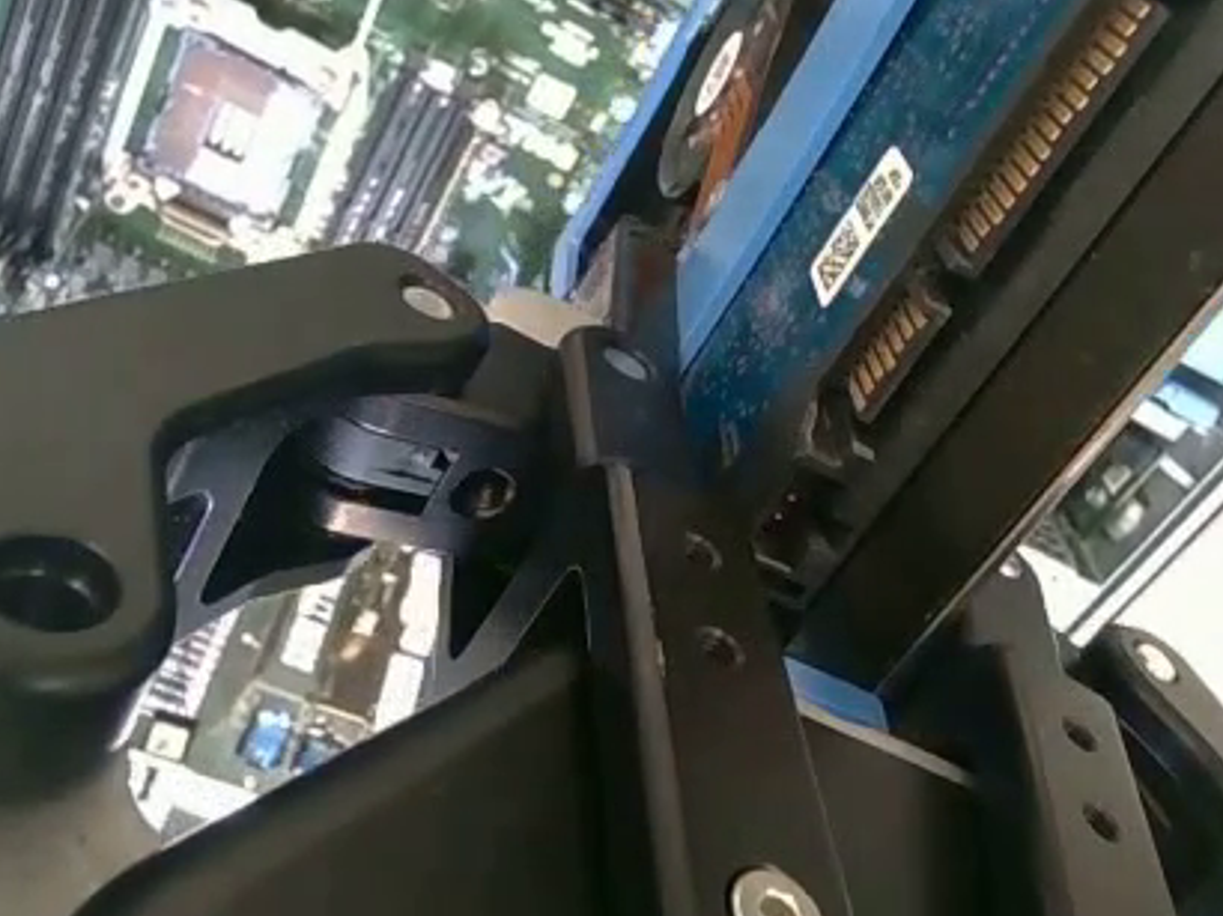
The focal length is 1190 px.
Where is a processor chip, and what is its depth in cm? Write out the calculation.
Position in the image: (237, 123)
Endpoints: (165, 102), (295, 163)
Span in pixels = sqrt((295 - 165)**2 + (163 - 102)**2) = 144 px
True span ~ 5.0 cm
Depth = focal length * true span / span in pixels = 1190 * 5.0 / 144 = 41.3 cm
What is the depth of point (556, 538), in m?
0.098
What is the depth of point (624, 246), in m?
0.155
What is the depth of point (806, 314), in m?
0.117
